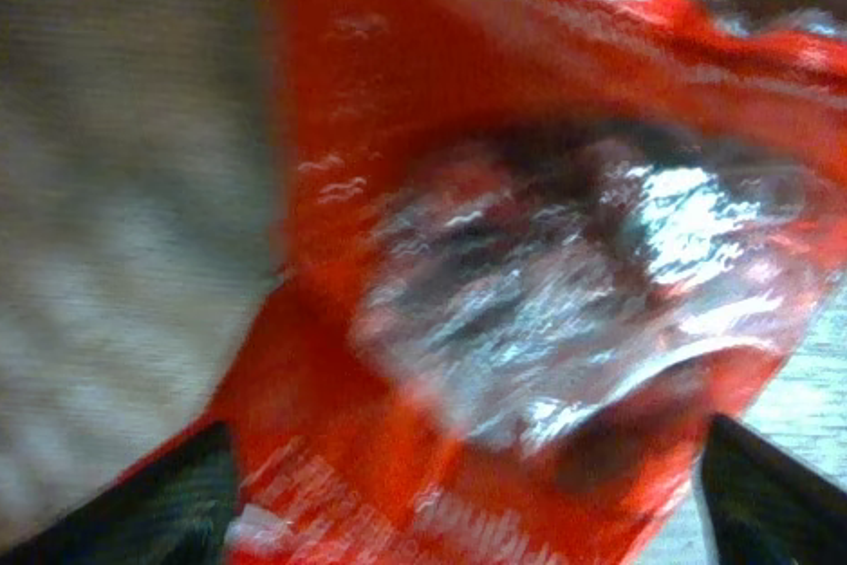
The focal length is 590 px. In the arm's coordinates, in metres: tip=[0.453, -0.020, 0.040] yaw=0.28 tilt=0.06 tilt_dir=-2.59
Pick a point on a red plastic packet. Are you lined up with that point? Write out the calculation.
Red plastic packet: at (389, 491)
Going straight down, the gripper lands at: (470, 406)
Offset right in the picture ≈ -0.013 m
Offset up in the picture ≈ -0.013 m
Picture right, in the arm's axes = (cos(yaw), sin(yaw)) = (cos(0.28), sin(0.28)) = (0.961, 0.276)
Picture up, in the arm's axes = (-sin(yaw), cos(yaw)) = (-0.276, 0.961)
Move = offset right × picture right + offset up × picture up = -0.013 × (0.961, 0.276) + (-0.013) × (-0.276, 0.961) = (-0.009, -0.016) m
Goal = tip + move = (0.453, -0.020) + (-0.009, -0.016) = (0.444, -0.036) m
Length of the move = √((-0.009)² + (-0.016)²) = 0.018 m
Lined up (within 0.02 m)? 0.018 < 0.02, so yes
